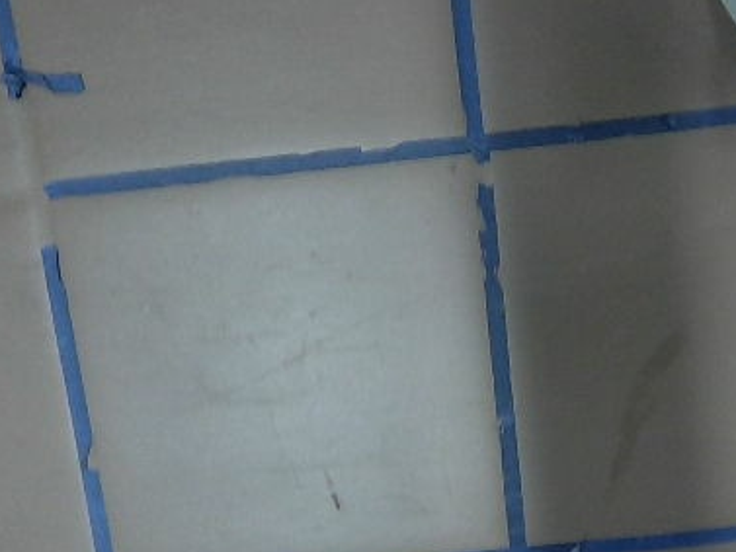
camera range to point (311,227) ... 0.499 m
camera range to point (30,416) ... 0.536 m
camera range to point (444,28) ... 0.470 m
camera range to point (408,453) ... 0.520 m
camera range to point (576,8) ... 0.461 m
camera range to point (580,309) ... 0.493 m
